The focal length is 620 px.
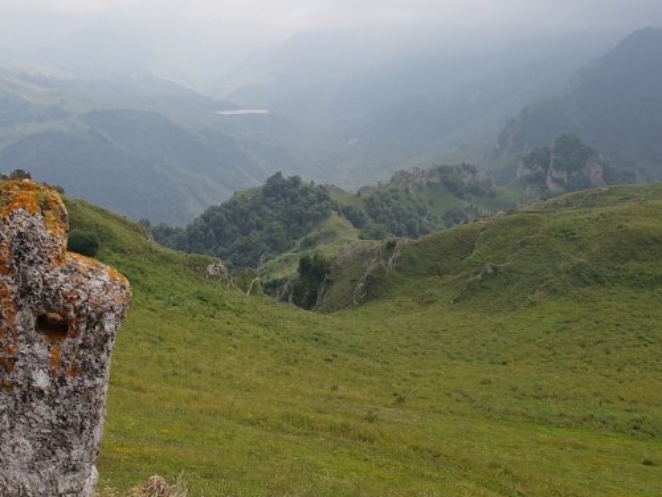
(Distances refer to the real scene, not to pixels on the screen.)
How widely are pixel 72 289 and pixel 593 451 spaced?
3082 centimetres

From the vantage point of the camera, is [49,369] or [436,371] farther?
[436,371]

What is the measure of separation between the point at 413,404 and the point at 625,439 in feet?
38.9

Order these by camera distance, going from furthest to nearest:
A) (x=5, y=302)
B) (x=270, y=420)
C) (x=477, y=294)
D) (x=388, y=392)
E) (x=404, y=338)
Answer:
(x=477, y=294), (x=404, y=338), (x=388, y=392), (x=270, y=420), (x=5, y=302)

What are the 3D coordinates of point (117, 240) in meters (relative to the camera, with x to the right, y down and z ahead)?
(-17.67, -0.63, 52.47)

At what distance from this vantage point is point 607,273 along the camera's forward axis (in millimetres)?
62948

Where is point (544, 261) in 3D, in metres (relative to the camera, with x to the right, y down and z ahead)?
(23.96, 1.51, 68.55)

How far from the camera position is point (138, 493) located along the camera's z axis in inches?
467

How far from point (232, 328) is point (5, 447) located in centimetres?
3852

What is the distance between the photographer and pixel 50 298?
6.93 meters

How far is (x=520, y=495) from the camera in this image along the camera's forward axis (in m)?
23.0

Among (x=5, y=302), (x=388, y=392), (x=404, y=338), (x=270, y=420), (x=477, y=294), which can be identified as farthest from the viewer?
(x=477, y=294)

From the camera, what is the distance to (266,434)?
958 inches

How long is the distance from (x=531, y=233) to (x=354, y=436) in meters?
56.4

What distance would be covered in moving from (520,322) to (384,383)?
21.6 metres

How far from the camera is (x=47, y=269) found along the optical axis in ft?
23.1

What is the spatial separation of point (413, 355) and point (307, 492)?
3320 cm

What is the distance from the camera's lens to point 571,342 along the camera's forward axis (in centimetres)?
5083

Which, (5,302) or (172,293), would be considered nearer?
(5,302)

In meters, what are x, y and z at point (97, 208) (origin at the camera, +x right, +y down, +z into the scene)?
(-22.26, -3.76, 60.56)

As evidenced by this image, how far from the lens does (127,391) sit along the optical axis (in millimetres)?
27036

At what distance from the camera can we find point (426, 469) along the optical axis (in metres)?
23.4
